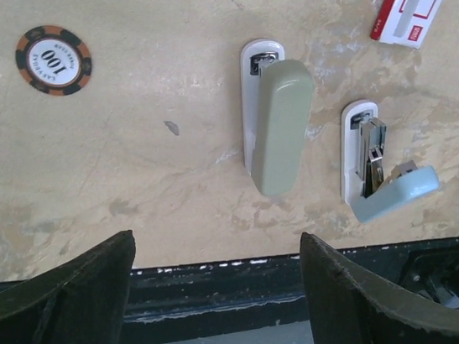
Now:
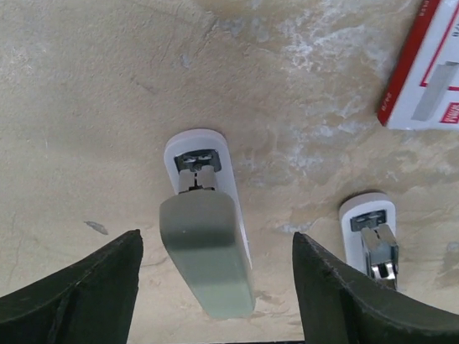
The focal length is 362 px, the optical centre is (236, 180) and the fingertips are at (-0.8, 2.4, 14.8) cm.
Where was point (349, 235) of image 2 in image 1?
[348, 133]
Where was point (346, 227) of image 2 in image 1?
[347, 126]
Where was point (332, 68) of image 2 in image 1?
[348, 1]
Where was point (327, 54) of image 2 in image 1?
out of view
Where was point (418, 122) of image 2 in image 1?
[396, 38]
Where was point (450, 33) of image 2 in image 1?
out of view
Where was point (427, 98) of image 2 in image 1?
[402, 21]
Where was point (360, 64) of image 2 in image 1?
out of view
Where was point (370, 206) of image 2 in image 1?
[363, 107]
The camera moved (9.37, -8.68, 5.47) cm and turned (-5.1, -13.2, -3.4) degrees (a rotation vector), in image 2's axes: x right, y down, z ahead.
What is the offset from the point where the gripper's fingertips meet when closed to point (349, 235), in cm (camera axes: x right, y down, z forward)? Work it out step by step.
Same point in image 1: (348, 133)
Lens distortion: small
Without the rotation = (348, 133) rotated by (5.1, 13.2, 3.4) degrees = (455, 103)
Parallax in y = 103 - 235 = -132 px
Pixels from centre = 103 - 180 = -77 px
Depth = (focal length * move down - pixels from centre * move ahead) / parallax = (362 * (-8.68) - (-77) * 5.47) / (-132) = (-3142.16 - (-421.19)) / (-132) = -2720.97 / (-132) = 20.6 cm
Right of the camera = (x - centre x) * depth / focal length = (349 - 236) * 20.6 / 362 = 6.4 cm
Down from the camera = (y - centre y) * depth / focal length = (235 - 180) * 20.6 / 362 = 3.1 cm
From the fingertips = (right, down, depth) - fingertips = (6.4, 3.1, 20.6) - (-0.8, 2.4, 14.8) = (7.2, 0.7, 5.8) cm
If I closed now, would that point be between the fingertips? no
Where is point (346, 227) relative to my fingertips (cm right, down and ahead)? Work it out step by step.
Same point in image 1: (347, 126)
Lens distortion: small
Without the rotation = (347, 126) rotated by (5.1, 13.2, 3.4) degrees = (455, 95)
Parallax in y = 95 - 227 = -132 px
Pixels from centre = 95 - 180 = -85 px
Depth = (focal length * move down - pixels from centre * move ahead) / parallax = (362 * (-8.68) - (-85) * 5.47) / (-132) = (-3142.16 - (-464.95)) / (-132) = -2677.21 / (-132) = 20.3 cm
Right of the camera = (x - centre x) * depth / focal length = (346 - 236) * 20.3 / 362 = 6.2 cm
Down from the camera = (y - centre y) * depth / focal length = (227 - 180) * 20.3 / 362 = 2.6 cm
From the fingertips = (right, down, depth) - fingertips = (6.2, 2.6, 20.3) - (-0.8, 2.4, 14.8) = (7.0, 0.2, 5.5) cm
If I closed now, would that point be between the fingertips? no
